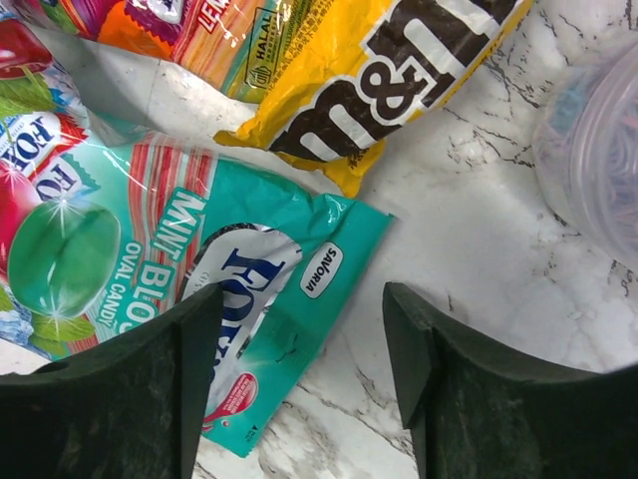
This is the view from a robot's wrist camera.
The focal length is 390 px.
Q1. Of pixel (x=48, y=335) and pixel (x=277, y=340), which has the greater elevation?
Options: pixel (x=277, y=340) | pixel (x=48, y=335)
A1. pixel (x=48, y=335)

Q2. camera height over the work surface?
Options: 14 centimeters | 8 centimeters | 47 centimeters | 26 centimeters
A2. 14 centimeters

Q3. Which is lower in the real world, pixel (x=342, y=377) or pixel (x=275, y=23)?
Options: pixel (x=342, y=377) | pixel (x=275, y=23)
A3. pixel (x=342, y=377)

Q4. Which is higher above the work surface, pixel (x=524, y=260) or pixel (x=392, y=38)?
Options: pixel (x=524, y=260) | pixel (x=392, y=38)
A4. pixel (x=392, y=38)

